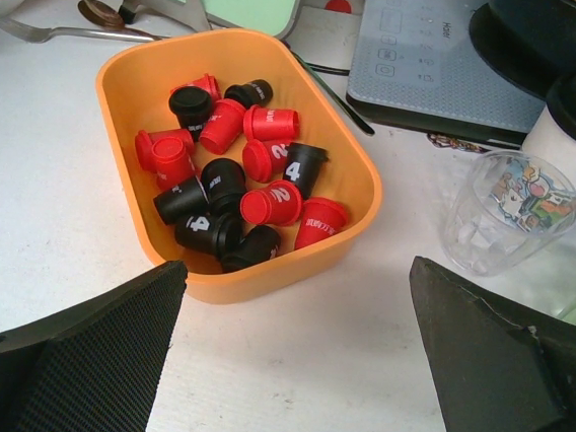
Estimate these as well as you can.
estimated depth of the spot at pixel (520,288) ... 29.8 centimeters.
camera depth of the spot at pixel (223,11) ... 39.5 centimeters.
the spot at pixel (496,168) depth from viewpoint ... 28.5 centimeters.
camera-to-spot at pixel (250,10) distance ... 38.2 centimeters.
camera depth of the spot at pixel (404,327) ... 27.8 centimeters.
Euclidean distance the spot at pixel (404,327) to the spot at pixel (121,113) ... 28.6 centimeters.
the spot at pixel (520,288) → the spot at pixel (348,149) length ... 17.0 centimeters.
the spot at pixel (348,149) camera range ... 29.2 centimeters.
